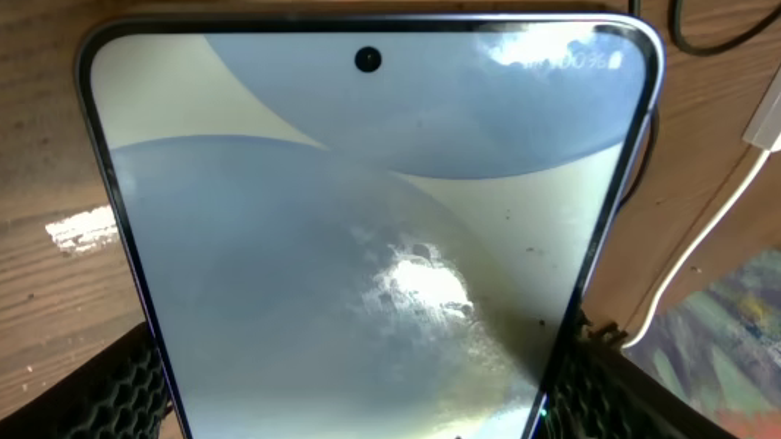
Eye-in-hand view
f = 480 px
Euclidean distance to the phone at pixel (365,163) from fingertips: 4.7 cm
